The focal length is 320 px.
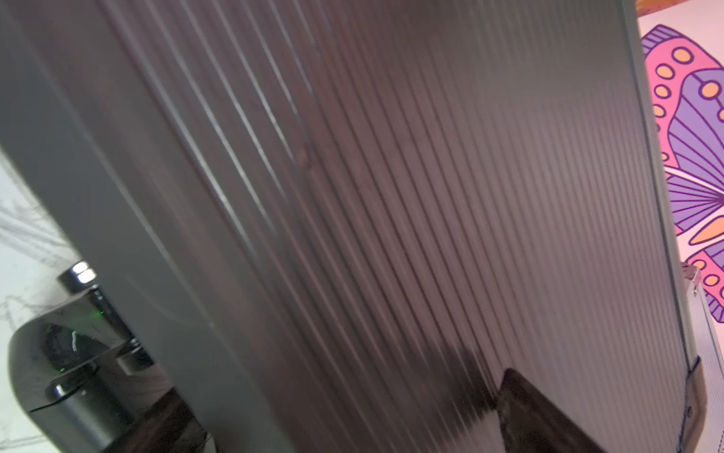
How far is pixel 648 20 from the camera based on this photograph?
287mm

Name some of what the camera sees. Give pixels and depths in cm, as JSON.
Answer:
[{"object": "ribbed lid", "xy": [408, 174], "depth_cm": 8.0}]

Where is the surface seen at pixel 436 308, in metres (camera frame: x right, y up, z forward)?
(0.021, -0.021, 0.090)

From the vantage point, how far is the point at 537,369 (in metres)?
0.119

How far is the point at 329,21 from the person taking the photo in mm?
65

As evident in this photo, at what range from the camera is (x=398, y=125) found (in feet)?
0.253

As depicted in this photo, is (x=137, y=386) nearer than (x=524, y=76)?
No

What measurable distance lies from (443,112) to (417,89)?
0.034 feet

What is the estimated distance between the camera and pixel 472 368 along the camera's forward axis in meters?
0.100

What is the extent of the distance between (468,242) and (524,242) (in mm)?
28

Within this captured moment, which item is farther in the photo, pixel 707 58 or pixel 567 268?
pixel 707 58

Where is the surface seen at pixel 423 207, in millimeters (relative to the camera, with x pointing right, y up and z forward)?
(16, 5, 84)

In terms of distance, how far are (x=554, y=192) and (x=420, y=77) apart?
7.2cm

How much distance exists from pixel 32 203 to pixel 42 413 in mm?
70

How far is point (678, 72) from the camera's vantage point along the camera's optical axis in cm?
29.4

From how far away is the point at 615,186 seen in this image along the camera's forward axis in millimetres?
146

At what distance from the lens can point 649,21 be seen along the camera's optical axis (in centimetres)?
28.7
